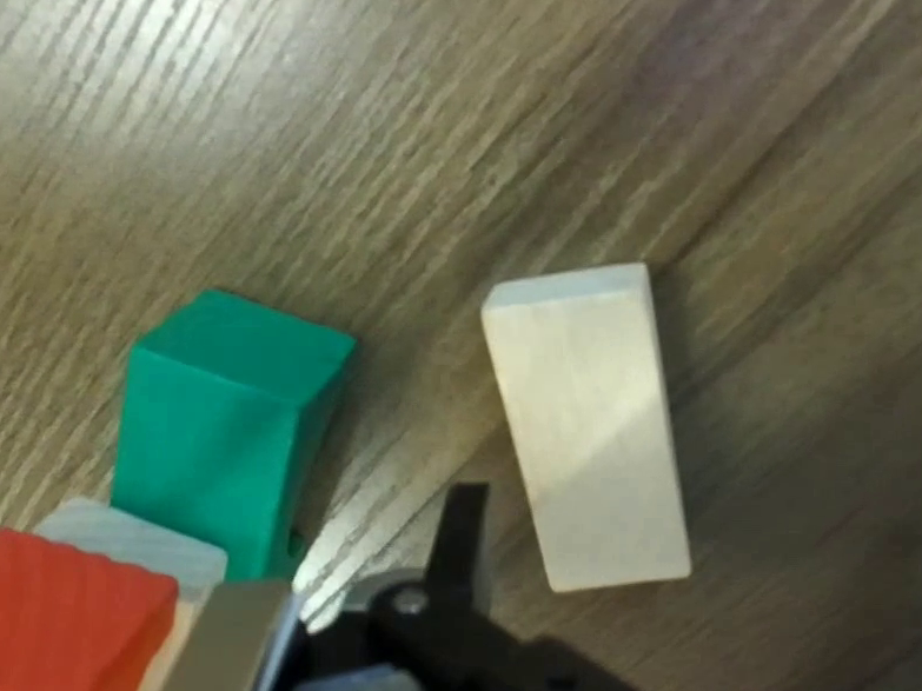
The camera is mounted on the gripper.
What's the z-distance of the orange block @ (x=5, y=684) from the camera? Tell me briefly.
Estimated at 11.3 cm.
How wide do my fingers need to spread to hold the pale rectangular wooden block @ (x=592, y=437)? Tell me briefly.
2.8 cm, roughly.
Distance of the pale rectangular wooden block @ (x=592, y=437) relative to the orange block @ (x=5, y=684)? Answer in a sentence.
I get 9.3 cm.
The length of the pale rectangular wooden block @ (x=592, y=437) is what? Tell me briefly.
Somewhere around 6.1 cm.
